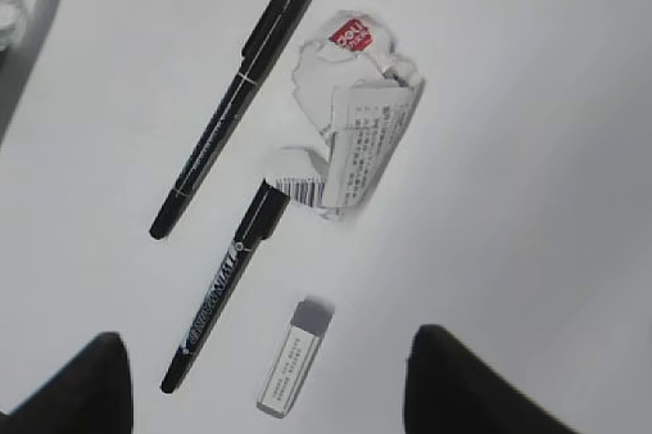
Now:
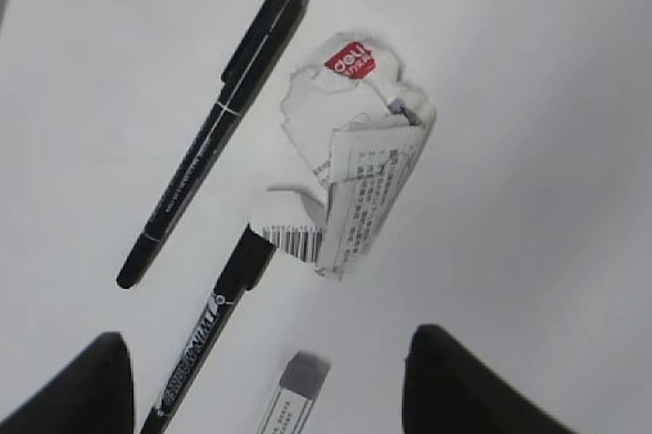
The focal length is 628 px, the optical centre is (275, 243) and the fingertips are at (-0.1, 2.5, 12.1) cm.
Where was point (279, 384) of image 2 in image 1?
[290, 322]
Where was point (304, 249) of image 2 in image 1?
[311, 197]
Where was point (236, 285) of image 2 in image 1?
[254, 234]
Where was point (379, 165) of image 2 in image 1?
[374, 119]
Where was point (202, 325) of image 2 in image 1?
[223, 270]
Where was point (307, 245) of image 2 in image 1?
[314, 194]
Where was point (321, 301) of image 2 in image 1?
[326, 243]
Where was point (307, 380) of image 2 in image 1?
[315, 319]
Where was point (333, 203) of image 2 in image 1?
[334, 149]
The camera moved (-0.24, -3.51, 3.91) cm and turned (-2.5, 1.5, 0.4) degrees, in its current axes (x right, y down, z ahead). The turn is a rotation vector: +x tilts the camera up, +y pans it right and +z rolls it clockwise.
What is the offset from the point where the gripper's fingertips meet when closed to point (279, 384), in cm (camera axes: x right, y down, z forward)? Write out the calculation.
Match in image 1: (290, 322)
Lens distortion: small
Corrected for the turn = (290, 322) rotated by (2.5, -1.5, -0.4) degrees = (274, 294)
Disparity in y = 294 - 384 = -90 px
Pixels from centre = 294 - 243 = 51 px
Depth = (focal length * move down - pixels from centre * move ahead) / disparity = (628 * (-3.51) - 51 * 3.91) / (-90) = (-2204.28 - 199.41) / (-90) = -2403.69 / (-90) = 26.7 cm
Right of the camera = (x - centre x) * depth / focal length = (279 - 275) * 26.7 / 628 = 0.2 cm
Down from the camera = (y - centre y) * depth / focal length = (384 - 243) * 26.7 / 628 = 6.0 cm
From the fingertips = (right, down, depth) - fingertips = (0.2, 6.0, 26.7) - (-0.1, 2.5, 12.1) = (0.3, 3.5, 14.6) cm
Between the fingers? no
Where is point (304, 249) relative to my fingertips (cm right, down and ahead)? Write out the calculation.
Match in image 1: (311, 197)
Lens distortion: small
Corrected for the turn = (311, 197) rotated by (2.5, -1.5, -0.4) degrees = (294, 169)
Disparity in y = 169 - 249 = -80 px
Pixels from centre = 169 - 243 = -74 px
Depth = (focal length * move down - pixels from centre * move ahead) / disparity = (628 * (-3.51) - (-74) * 3.91) / (-80) = (-2204.28 - (-289.34)) / (-80) = -1914.94 / (-80) = 23.9 cm
Right of the camera = (x - centre x) * depth / focal length = (304 - 275) * 23.9 / 628 = 1.1 cm
Down from the camera = (y - centre y) * depth / focal length = (249 - 243) * 23.9 / 628 = 0.2 cm
From the fingertips = (right, down, depth) - fingertips = (1.1, 0.2, 23.9) - (-0.1, 2.5, 12.1) = (1.2, -2.3, 11.8) cm
Between the fingers? no
